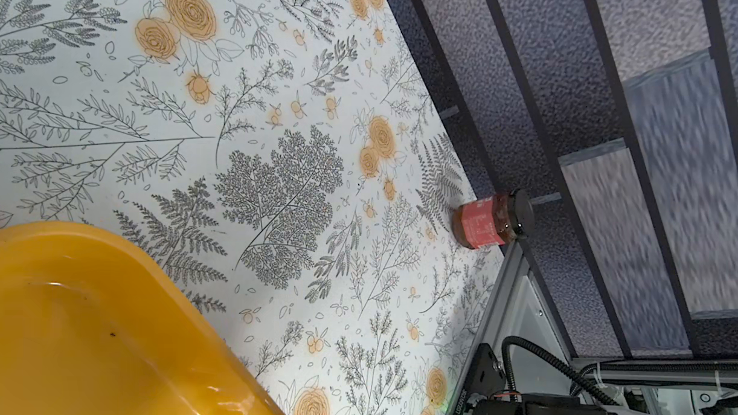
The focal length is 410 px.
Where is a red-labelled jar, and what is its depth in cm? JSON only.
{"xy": [491, 221], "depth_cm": 47.9}
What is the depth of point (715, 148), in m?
0.468
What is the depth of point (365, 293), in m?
0.392
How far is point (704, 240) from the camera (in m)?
0.530
